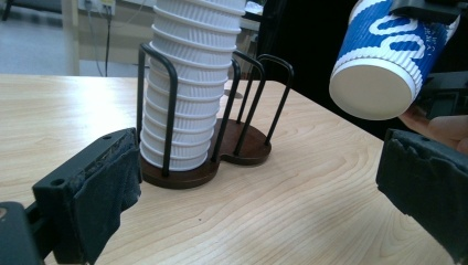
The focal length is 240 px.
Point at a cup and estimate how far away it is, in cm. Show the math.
Position in the image: (392, 46)
Edges: (372, 119), (404, 18)
Size in pixels = √((404 - 372)² + (119 - 18)²) = 106 px
Actual size ≈ 7.3 cm
Distance from the camera = focal length × actual size / size in pixels = 240 × 7.3 / 106 = 16.5 cm
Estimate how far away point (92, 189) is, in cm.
6.1
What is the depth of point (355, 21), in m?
0.19
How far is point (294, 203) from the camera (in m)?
0.28
